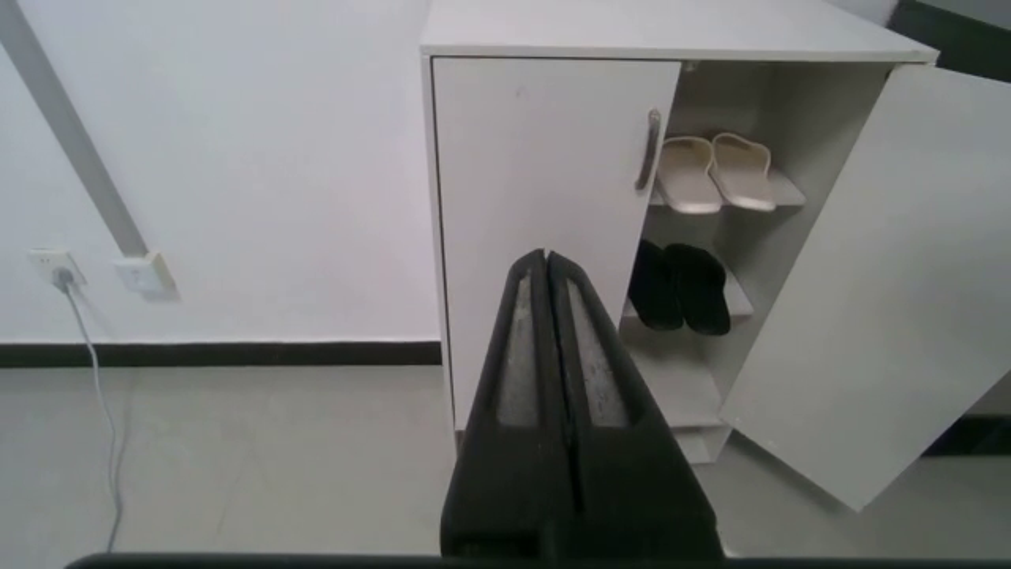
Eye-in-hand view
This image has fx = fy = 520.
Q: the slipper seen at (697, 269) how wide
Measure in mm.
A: approx. 80 millimetres
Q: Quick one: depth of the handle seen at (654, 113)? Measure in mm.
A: approx. 499 millimetres
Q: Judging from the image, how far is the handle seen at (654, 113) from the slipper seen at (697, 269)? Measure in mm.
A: approx. 391 millimetres
